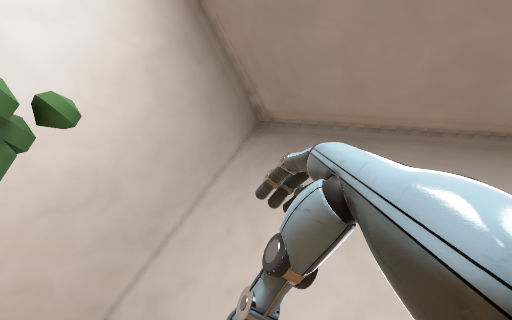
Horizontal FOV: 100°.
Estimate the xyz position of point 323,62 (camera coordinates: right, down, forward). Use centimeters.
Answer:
(54.4, -78.6, 172.7)

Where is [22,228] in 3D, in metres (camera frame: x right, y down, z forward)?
(-1.432, 0.420, 1.314)

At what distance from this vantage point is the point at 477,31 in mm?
1133

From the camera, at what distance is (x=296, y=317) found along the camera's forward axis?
1.24 metres

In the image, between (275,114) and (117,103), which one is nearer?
(117,103)

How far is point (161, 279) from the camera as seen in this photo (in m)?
1.79

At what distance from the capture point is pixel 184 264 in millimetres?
1795

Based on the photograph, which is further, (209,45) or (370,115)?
(209,45)

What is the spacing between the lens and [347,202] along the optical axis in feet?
0.31

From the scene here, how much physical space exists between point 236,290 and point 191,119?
4.893ft

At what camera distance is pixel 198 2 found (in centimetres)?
191.3

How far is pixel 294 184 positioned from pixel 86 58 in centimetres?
178.6

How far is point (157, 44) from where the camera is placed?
171.6 centimetres

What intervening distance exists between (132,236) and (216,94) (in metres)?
1.53

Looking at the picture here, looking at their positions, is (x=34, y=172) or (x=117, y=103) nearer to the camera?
(x=34, y=172)

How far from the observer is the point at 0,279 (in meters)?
1.28

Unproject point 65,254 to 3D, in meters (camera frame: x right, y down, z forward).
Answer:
(-1.329, 0.659, 1.495)

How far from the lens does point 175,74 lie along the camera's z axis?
6.119 ft

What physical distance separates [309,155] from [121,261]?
217.8 centimetres

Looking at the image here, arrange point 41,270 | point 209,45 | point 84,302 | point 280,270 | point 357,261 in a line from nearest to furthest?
1. point 280,270
2. point 357,261
3. point 41,270
4. point 84,302
5. point 209,45

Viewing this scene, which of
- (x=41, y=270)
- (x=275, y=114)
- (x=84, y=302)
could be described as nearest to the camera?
(x=41, y=270)

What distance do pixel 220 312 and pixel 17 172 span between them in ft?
4.94

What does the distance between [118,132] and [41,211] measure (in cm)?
67.7
